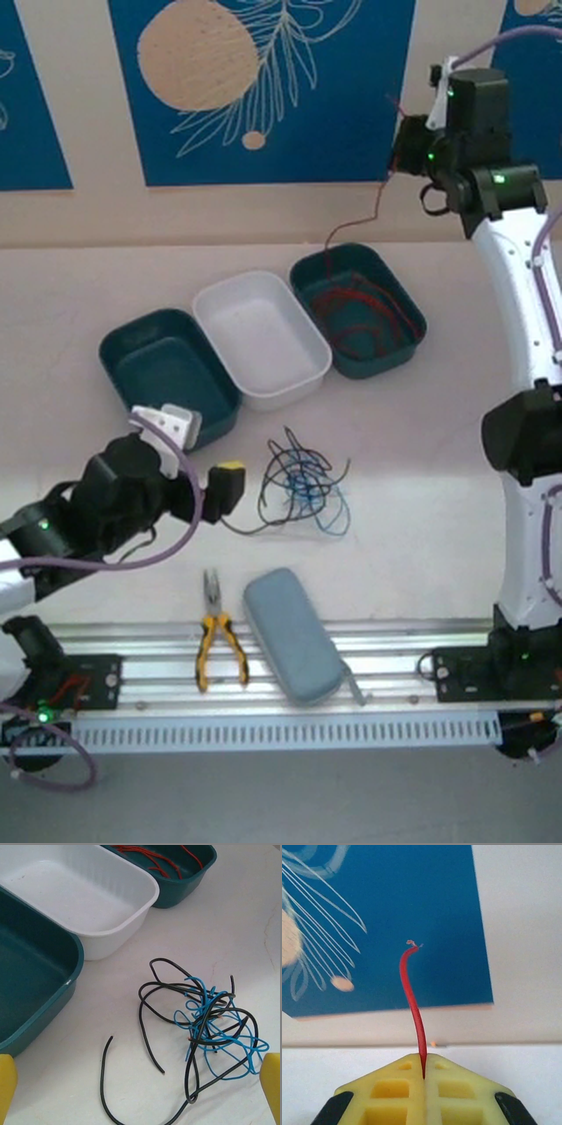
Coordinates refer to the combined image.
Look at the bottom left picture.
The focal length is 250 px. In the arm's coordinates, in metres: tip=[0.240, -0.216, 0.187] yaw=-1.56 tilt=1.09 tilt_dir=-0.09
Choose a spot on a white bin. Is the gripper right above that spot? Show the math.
White bin: at (65, 883)
Going straight down, the gripper lands at: (104, 1117)
Gap right in the picture ~ -0.087 m
Gap up in the picture ~ 0.333 m
Picture right, in the arm's axes = (cos(yaw), sin(yaw)) = (cos(-1.56), sin(-1.56)) = (0.011, -1.000)
Picture up, in the arm's axes = (-sin(yaw), cos(yaw)) = (1.000, 0.011)
Move = gap right * picture right + gap up * picture up = -0.087 * (0.011, -1.000) + 0.333 * (1.000, 0.011) = (0.332, 0.091) m
New position = tip + move = (0.240, -0.216) + (0.332, 0.091) = (0.572, -0.125) m
Length of the move = sqrt(0.332**2 + 0.091**2) = 0.344 m
Lined up (within 0.02 m)? 0.344 >= 0.02, so no
